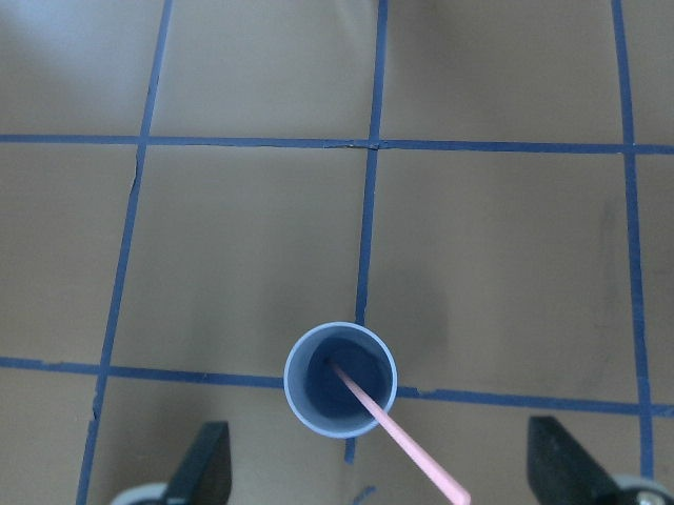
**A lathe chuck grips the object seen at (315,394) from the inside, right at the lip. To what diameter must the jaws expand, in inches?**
2.8

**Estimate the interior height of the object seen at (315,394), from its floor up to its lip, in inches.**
4.1

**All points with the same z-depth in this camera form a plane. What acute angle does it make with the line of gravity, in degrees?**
76

